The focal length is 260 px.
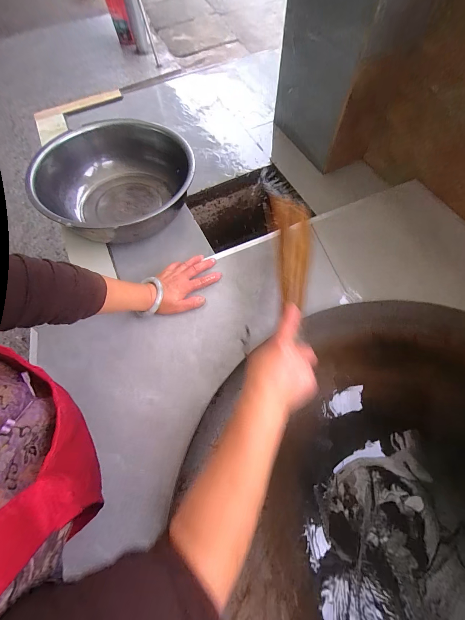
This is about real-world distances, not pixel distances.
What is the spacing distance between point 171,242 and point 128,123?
339 millimetres

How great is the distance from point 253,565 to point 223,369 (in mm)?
345

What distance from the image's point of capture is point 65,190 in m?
0.63

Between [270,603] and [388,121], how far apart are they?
1.02 m

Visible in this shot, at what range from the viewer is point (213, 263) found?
546mm

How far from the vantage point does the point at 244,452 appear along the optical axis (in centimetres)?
26.8

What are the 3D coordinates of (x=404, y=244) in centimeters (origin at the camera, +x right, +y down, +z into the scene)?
(41.2, -15.8, 63.0)

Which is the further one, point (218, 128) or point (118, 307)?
point (218, 128)

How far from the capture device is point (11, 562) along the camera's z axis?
160 mm

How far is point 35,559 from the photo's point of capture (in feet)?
0.61

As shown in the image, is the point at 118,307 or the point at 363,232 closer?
the point at 118,307

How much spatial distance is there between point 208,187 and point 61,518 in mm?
742

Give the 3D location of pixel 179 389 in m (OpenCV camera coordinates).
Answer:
(-0.089, 0.134, 0.444)

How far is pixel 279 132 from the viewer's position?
80.6 centimetres

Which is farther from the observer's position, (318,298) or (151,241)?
(151,241)

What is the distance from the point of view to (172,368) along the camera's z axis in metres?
0.46

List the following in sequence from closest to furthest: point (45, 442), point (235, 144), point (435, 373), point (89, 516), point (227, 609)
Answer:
point (45, 442), point (89, 516), point (227, 609), point (435, 373), point (235, 144)

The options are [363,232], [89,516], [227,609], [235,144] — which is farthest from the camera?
[235,144]

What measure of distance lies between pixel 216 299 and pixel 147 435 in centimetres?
26.4

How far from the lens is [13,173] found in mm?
1846

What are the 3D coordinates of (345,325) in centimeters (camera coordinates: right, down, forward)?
(22.2, 3.0, 51.7)

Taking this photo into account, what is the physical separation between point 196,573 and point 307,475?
0.40 m

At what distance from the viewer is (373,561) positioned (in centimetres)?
50.6
